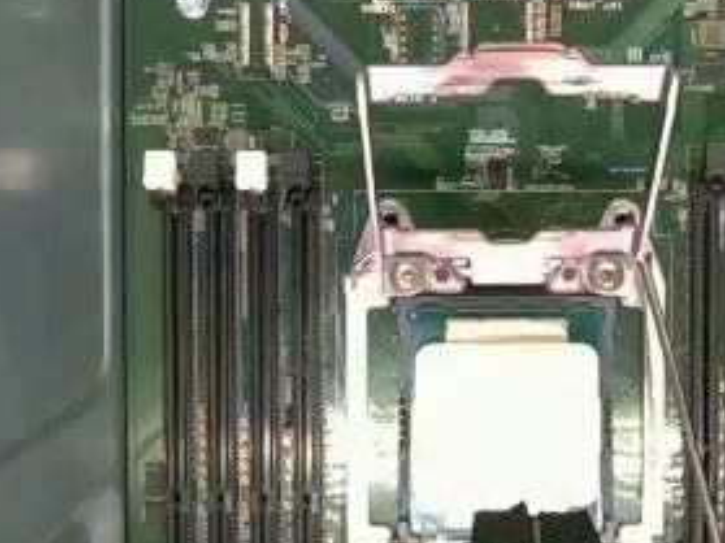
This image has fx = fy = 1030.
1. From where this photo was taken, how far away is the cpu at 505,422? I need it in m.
0.243 m
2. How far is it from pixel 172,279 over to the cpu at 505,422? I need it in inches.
3.4 in
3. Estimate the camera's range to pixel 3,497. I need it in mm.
201 mm
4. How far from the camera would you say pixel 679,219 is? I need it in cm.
24.1 cm
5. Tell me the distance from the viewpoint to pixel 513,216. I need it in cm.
24.5 cm
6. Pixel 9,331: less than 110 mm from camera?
no
